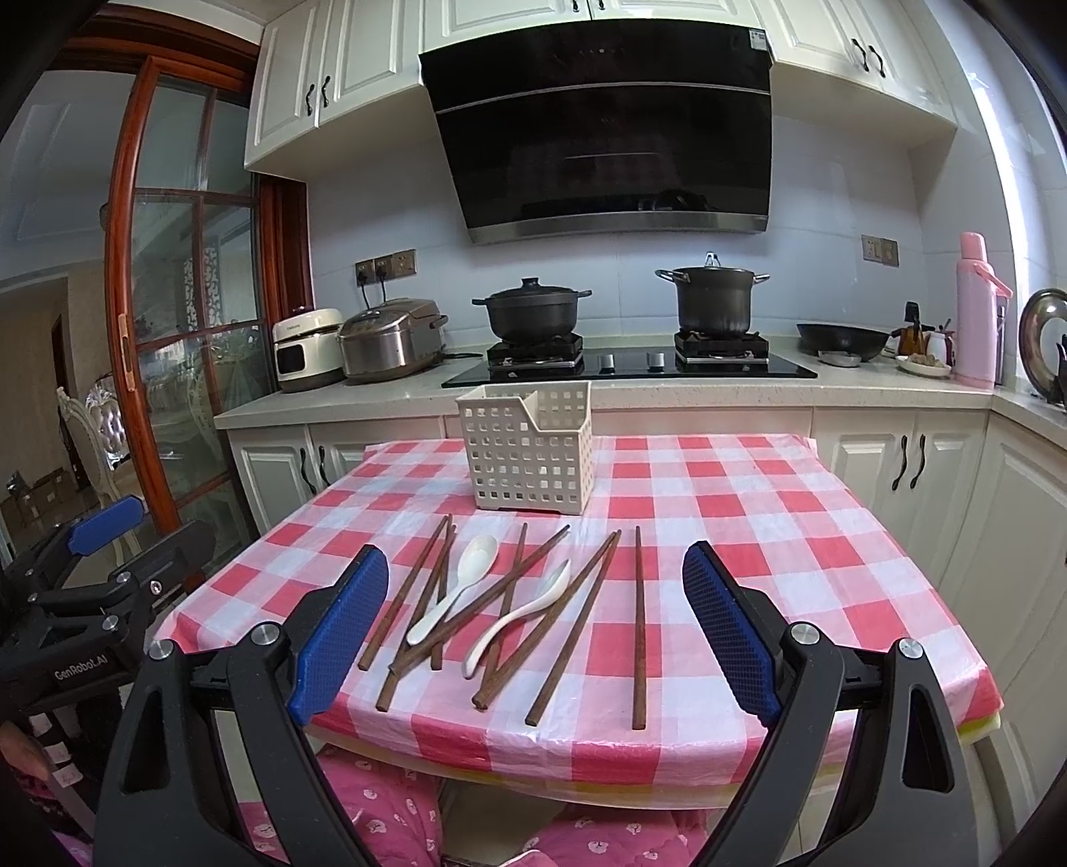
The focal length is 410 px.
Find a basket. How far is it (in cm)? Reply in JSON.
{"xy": [527, 437], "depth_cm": 47.5}
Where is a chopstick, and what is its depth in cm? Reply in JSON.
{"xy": [491, 687], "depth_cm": 25.1}
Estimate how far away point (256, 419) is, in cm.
92.5
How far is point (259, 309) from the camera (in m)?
1.288
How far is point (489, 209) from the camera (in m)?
1.065
